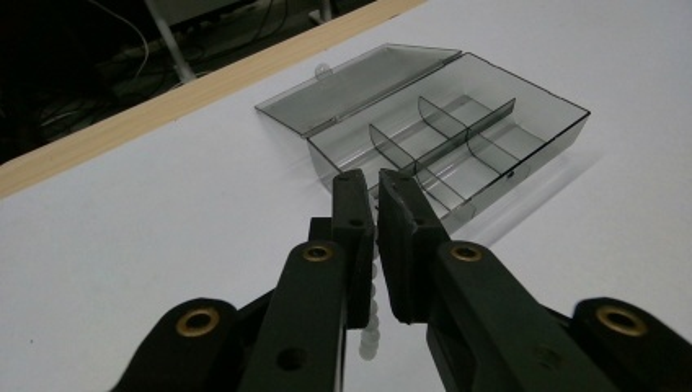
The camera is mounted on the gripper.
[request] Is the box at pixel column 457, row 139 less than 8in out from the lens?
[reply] no
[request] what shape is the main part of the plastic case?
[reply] it's a shallow rectangular shape.
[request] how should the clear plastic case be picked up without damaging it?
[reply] gently, by its sturdy outer sides
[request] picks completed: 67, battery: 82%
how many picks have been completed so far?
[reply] 67 picks have been completed so far.
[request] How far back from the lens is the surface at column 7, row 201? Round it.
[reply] 13in
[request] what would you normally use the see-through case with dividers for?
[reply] sorting and storing small items
